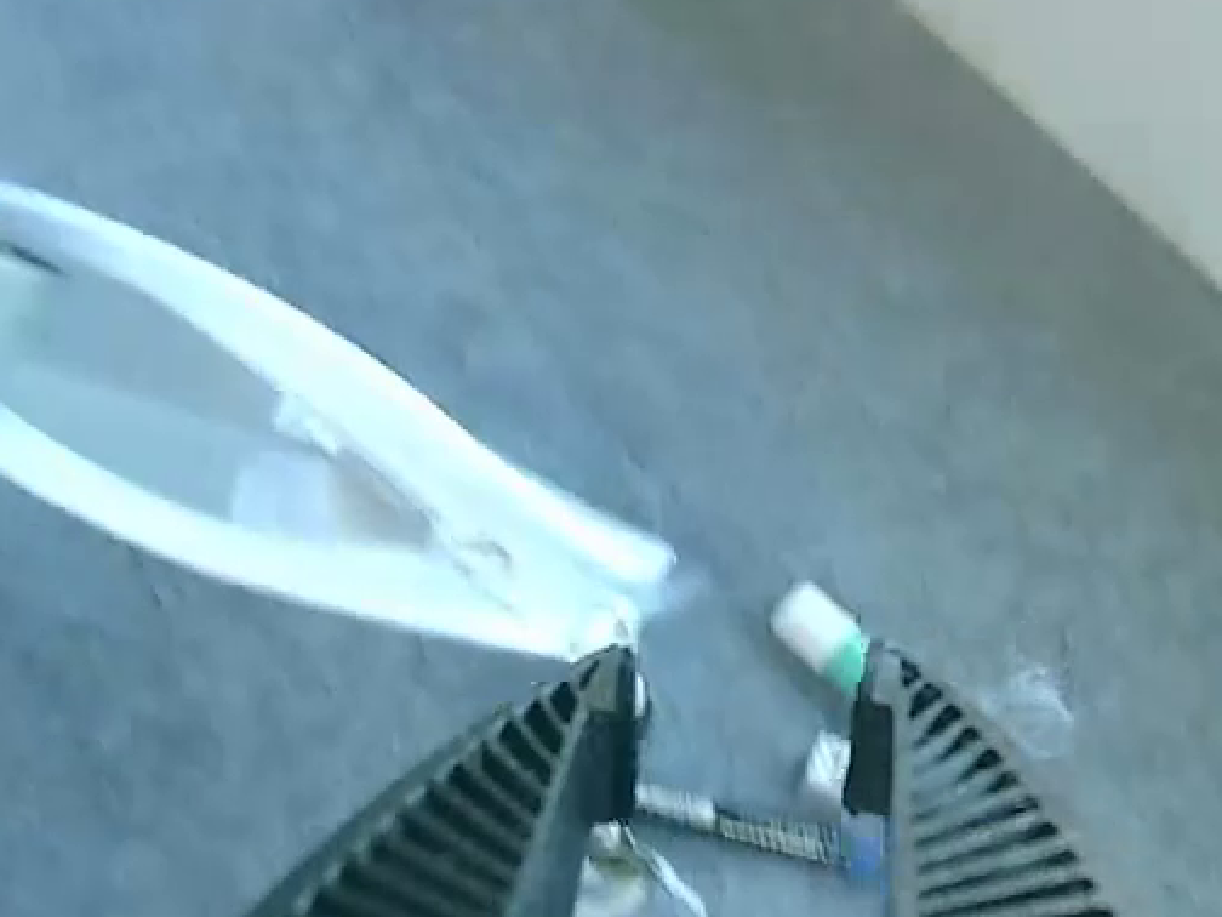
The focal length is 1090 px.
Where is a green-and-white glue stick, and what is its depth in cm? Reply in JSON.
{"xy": [820, 631], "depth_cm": 33.9}
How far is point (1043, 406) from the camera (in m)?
0.438
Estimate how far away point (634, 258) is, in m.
0.451
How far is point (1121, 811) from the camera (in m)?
0.339
